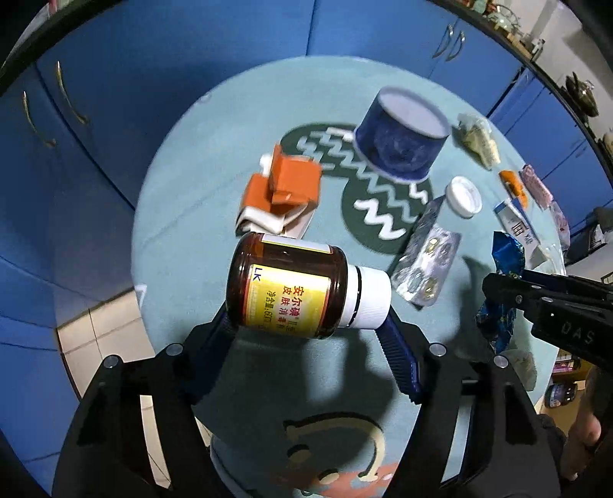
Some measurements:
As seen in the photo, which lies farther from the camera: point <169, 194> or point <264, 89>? point <264, 89>
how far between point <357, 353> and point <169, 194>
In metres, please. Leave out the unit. 0.181
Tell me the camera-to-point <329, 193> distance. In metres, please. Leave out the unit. 0.178
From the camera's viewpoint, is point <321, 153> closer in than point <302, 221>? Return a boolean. false
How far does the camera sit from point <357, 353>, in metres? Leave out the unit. 0.136
